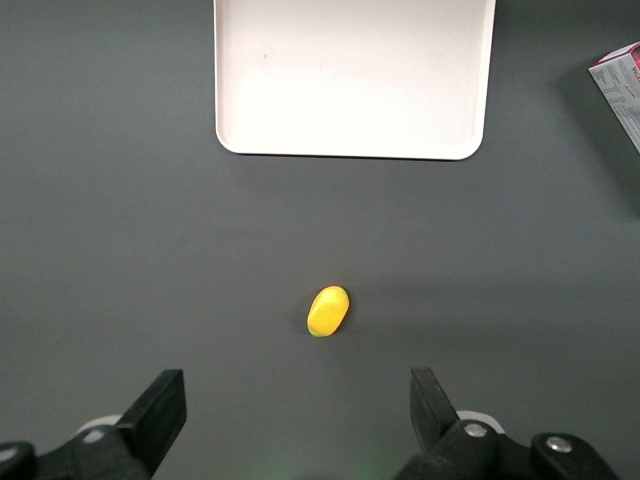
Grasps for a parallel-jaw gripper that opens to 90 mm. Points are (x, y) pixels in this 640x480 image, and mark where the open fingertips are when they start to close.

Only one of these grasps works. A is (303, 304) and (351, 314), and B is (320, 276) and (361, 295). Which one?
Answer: A

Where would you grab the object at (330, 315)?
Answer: [[307, 299], [346, 320]]

